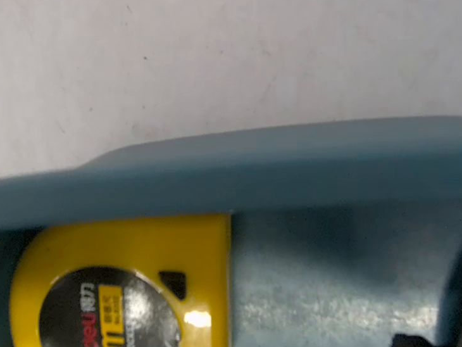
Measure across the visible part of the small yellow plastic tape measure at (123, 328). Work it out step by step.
Actual size ≈ 4.8 cm
Opposite edges: (11, 329), (228, 328)
Size in the image = sqrt((228 - 11)^2 + (329 - 328)^2) = 217 px
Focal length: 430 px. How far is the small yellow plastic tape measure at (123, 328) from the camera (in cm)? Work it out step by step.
Depth = focal length * actual size / size in the image = 430 * 4.8 / 217 = 9.5 cm
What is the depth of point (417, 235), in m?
0.10
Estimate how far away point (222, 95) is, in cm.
10.8
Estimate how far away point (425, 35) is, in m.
0.10
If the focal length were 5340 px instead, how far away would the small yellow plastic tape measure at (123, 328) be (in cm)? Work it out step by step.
Depth = focal length * actual size / size in the image = 5340 * 4.8 / 217 = 118.1 cm
